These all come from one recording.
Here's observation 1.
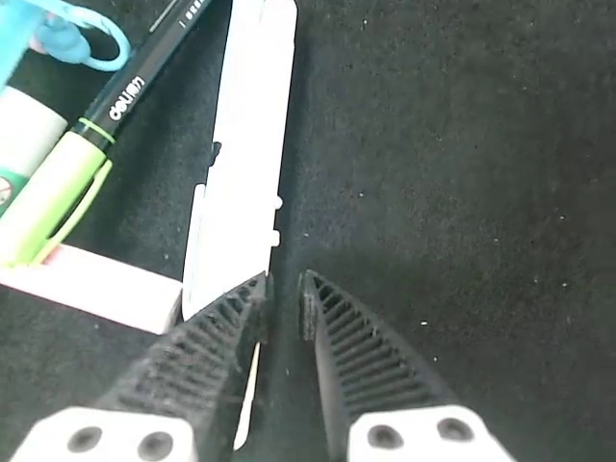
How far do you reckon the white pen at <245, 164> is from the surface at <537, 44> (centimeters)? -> Roughly 11.4 cm in a straight line.
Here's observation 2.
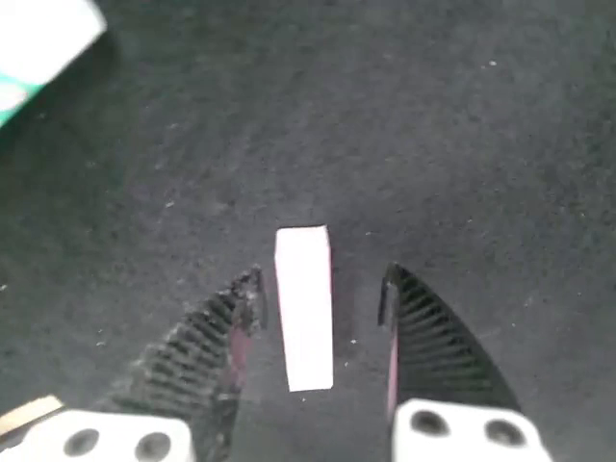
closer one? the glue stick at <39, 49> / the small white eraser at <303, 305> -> The glue stick is closest.
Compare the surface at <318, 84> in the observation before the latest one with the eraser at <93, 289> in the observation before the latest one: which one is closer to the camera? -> Closer: the eraser at <93, 289> in the observation before the latest one
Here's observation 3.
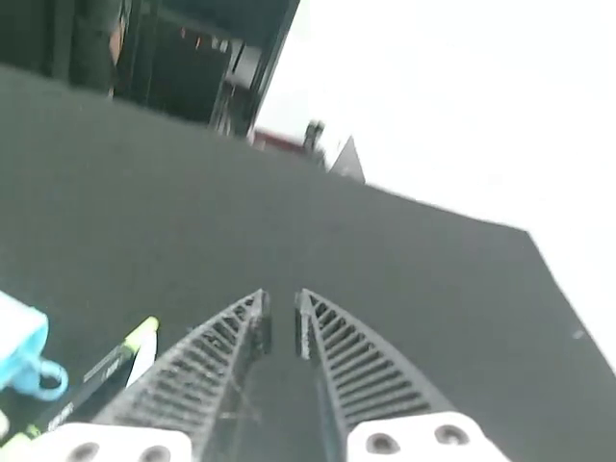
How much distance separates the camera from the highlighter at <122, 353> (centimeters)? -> 27.6 cm from the camera.
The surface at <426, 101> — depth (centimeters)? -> The surface at <426, 101> sits about 154.4 cm away.
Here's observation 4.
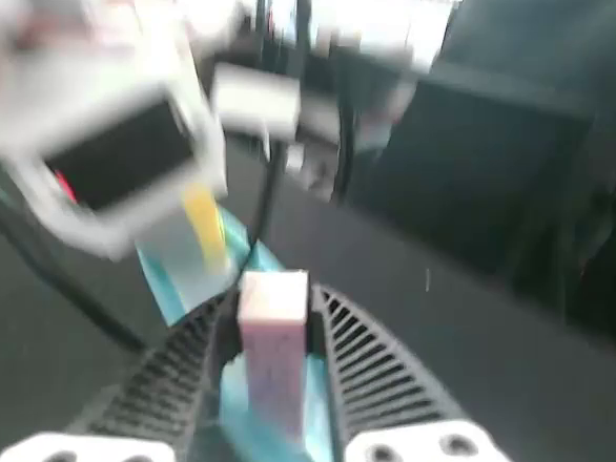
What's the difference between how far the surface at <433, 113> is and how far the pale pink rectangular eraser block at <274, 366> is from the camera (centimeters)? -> I'd say 61.5 cm.
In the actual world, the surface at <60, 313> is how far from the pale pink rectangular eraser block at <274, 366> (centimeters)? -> It's about 31.8 cm.
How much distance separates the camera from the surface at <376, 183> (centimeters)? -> Depth: 85.5 cm.
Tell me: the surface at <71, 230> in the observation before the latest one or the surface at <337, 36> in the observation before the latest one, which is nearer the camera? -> Looks like the surface at <71, 230> in the observation before the latest one.
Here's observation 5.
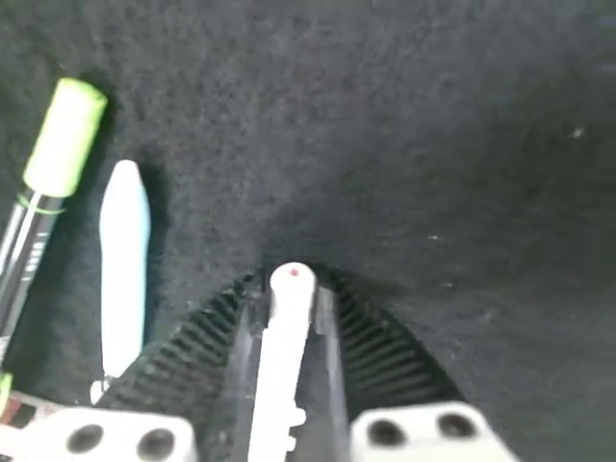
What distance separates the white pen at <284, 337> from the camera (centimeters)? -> Roughly 12.7 cm.
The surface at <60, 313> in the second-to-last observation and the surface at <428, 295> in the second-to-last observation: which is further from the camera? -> Looks like the surface at <428, 295> in the second-to-last observation.
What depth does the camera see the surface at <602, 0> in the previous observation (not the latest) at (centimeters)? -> Looks like 61.2 cm.
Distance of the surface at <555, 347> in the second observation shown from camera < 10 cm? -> no
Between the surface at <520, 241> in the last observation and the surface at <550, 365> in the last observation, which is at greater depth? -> The surface at <550, 365> in the last observation sits farther back.
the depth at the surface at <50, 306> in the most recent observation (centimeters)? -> Estimated at 14.3 cm.
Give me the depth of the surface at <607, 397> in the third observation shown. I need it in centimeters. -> It's roughly 41.9 cm from the lens.
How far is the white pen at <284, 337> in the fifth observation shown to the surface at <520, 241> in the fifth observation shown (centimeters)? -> About 6.8 cm apart.
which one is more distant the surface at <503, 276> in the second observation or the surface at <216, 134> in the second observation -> The surface at <503, 276> in the second observation.
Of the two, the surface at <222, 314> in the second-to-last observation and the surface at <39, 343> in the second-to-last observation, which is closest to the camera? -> That would be the surface at <222, 314> in the second-to-last observation.
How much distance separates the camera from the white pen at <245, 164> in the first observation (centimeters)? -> 14.0 cm from the camera.
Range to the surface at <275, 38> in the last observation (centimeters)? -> About 8.7 cm.
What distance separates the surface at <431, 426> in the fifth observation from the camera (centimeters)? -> That's 7.5 cm.
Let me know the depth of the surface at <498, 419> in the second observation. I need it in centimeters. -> About 7.6 cm from the camera.
